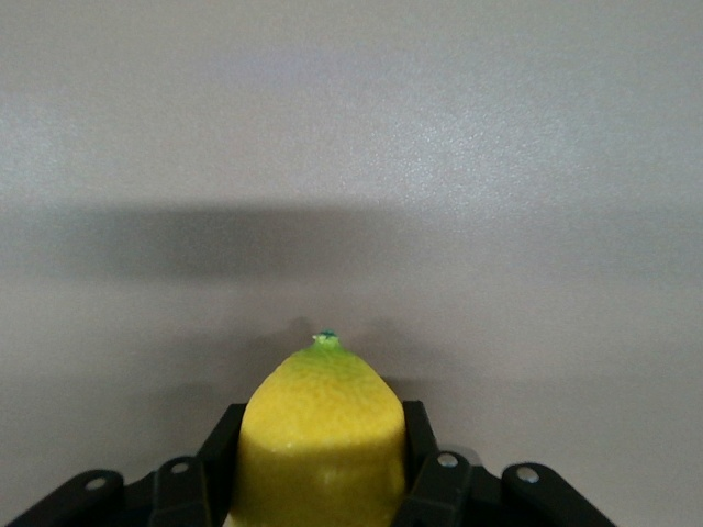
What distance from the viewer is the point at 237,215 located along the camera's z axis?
16.3 cm

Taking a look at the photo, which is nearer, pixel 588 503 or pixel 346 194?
pixel 588 503

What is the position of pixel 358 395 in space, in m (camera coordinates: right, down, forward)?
(0.001, 0.041, 0.134)

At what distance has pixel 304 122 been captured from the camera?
158mm

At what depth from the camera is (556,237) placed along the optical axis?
0.164m

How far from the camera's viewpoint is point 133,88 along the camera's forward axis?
156 millimetres

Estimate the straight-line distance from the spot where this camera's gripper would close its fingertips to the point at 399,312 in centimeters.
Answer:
5.0

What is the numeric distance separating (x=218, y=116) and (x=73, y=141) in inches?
2.21

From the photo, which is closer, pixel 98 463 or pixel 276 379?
pixel 276 379

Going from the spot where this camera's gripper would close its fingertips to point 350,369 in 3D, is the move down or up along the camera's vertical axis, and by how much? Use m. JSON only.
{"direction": "up", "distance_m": 0.025}

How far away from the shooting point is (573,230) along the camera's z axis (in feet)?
0.537

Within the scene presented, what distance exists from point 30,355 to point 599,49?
0.823ft

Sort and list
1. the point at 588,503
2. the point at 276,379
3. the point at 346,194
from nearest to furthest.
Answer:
the point at 588,503
the point at 276,379
the point at 346,194

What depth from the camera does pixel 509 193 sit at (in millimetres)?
162

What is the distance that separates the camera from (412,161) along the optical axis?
0.160 metres

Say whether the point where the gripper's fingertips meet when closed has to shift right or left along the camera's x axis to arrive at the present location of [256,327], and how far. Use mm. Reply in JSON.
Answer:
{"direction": "left", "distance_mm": 28}

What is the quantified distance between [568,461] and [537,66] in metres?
0.160

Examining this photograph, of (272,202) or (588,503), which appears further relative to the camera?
(272,202)

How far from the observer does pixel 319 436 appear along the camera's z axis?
0.400 feet

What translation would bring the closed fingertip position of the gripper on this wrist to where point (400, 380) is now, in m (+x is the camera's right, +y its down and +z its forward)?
(0.030, -0.013, 0.009)

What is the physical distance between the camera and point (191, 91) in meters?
0.157

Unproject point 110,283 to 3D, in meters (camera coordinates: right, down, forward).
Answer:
(-0.097, 0.007, 0.167)

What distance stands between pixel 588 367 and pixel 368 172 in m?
0.119

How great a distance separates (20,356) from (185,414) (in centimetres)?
7.1

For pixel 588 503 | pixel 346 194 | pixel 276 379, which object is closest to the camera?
pixel 588 503

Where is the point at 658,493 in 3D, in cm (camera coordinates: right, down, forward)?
(13.0, 9.8, 18.0)

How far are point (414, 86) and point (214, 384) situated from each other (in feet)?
0.462
